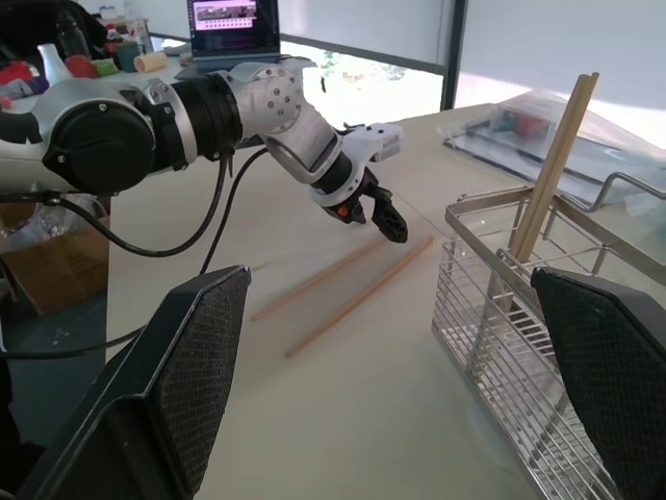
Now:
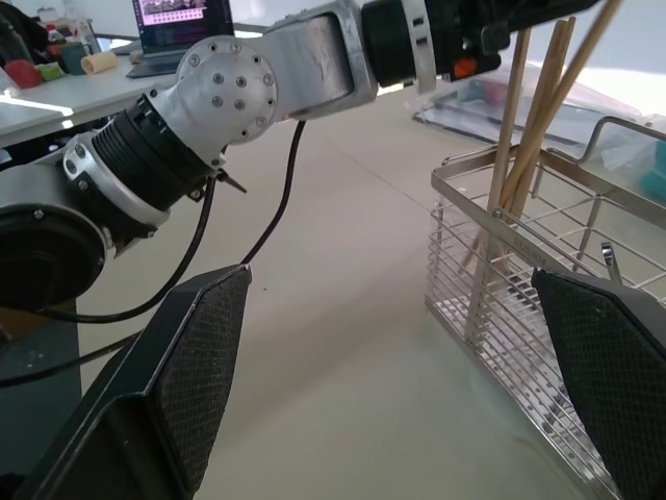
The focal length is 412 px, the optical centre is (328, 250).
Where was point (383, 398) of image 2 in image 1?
[379, 415]
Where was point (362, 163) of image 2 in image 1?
[388, 183]
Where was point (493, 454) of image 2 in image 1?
[478, 482]
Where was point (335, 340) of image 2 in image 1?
[341, 354]
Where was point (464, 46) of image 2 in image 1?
moved
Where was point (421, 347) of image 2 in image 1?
[422, 371]
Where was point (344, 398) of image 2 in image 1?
[343, 411]
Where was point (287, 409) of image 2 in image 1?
[288, 415]
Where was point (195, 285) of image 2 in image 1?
on the gripper
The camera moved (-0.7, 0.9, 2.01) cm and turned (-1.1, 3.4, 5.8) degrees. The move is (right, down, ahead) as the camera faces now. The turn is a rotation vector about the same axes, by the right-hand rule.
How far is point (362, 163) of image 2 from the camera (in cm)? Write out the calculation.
In image 1: (388, 183)
Lens distortion: small
Without the rotation = (388, 183) rotated by (1.1, -3.4, -5.8) degrees = (356, 171)
Shift in y = 171 - 163 = 8 px, too small to triangulate
Estimated depth ~ 61.2 cm
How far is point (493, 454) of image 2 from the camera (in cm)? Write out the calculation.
In image 1: (478, 482)
Lens distortion: small
Without the rotation = (478, 482) rotated by (1.1, -3.4, -5.8) degrees = (471, 452)
Shift in x = 471 - 493 = -22 px
Pixels from centre = 471 - 328 = 143 px
Depth = (focal length * move right - pixels from centre * move ahead) / shift = (412 * (-0.7) - 143 * 2.01) / (-22) = (-288.4 - 287.43) / (-22) = -575.83 / (-22) = 26.2 cm
